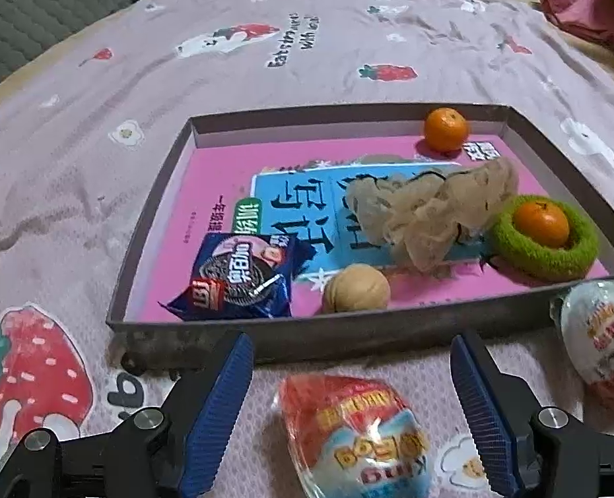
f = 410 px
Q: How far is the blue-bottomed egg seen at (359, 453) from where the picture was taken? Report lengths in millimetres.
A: about 125 millimeters
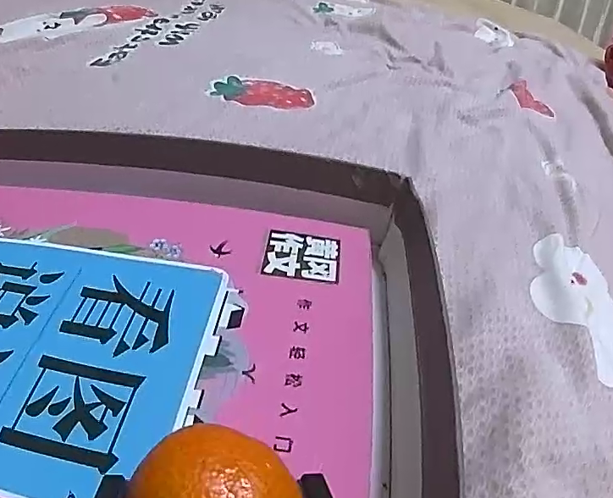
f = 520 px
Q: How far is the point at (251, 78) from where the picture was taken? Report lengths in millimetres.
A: about 403 millimeters
